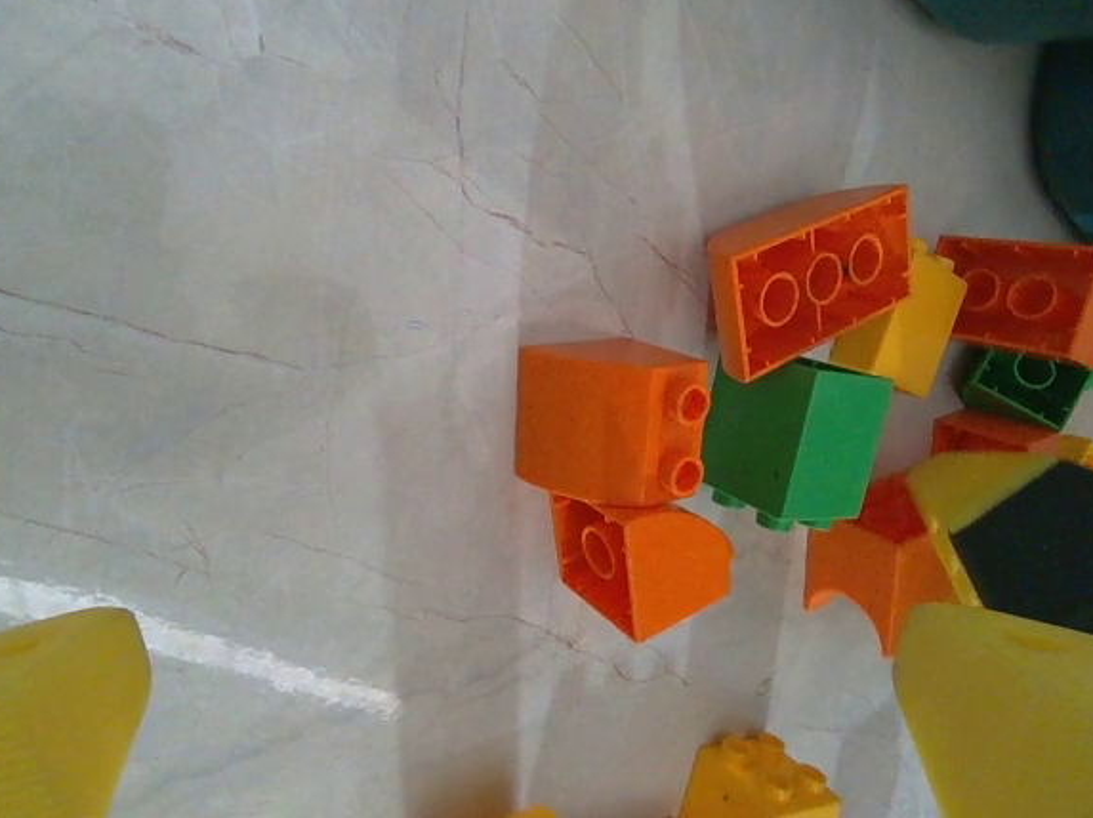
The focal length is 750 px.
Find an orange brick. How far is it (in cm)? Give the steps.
Position in the image: (611, 412)
Endpoints: (518, 419), (703, 423)
Span in the image = sqrt((703 - 518)^2 + (423 - 419)^2) = 185 px
Real span ≈ 4.2 cm
Depth = focal length * real span / span in the image = 750 * 4.2 / 185 = 17.0 cm
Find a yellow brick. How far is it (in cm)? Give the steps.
Position in the image: (742, 778)
Endpoints: (691, 775), (823, 775)
Span in the image = 823 - 691 = 132 px
Real span ≈ 4.0 cm
Depth = focal length * real span / span in the image = 750 * 4.0 / 132 = 22.7 cm
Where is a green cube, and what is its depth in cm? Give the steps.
Position in the image: (794, 435)
Endpoints: (769, 526), (809, 361)
Span in the image = sqrt((809 - 769)^2 + (526 - 361)^2) = 170 px
Real span ≈ 4.3 cm
Depth = focal length * real span / span in the image = 750 * 4.3 / 170 = 19.0 cm
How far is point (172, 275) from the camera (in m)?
0.133
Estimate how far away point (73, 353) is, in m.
0.128
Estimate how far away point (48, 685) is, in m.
0.075
